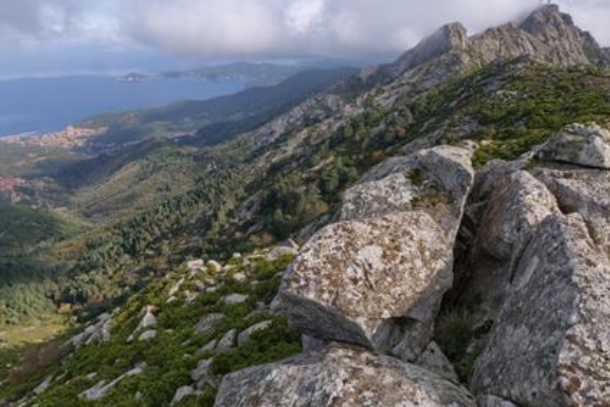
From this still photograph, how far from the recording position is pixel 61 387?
2769 centimetres

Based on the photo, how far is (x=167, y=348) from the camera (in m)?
24.6

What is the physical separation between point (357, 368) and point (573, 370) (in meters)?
4.96

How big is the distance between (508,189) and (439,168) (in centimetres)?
313

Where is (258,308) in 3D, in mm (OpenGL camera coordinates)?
(-2590, -5993, -25490)

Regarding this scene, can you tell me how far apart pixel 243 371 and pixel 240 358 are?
4.75m

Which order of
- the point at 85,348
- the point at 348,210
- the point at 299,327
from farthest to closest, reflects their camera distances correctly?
the point at 85,348 > the point at 348,210 > the point at 299,327

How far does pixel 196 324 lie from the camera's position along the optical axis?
2802cm

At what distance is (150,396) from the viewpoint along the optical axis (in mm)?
19120

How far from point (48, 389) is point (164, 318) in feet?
30.6

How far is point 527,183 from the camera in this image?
55.8 feet

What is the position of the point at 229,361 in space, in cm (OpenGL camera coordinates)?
(-308, -658, -1858)

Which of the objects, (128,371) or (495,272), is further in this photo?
(128,371)

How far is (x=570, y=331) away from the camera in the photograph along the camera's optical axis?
32.1 feet

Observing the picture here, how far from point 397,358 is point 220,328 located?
43.6ft

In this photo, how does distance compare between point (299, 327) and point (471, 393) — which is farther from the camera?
point (299, 327)

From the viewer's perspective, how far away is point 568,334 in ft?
31.9

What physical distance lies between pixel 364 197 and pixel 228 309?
1252 centimetres

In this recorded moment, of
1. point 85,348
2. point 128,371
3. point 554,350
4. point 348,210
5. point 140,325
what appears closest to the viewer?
point 554,350

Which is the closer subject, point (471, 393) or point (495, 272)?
point (471, 393)

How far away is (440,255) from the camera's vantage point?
14.9 m

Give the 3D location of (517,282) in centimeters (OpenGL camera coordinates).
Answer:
(634, -238, -1310)

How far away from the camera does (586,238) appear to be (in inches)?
503
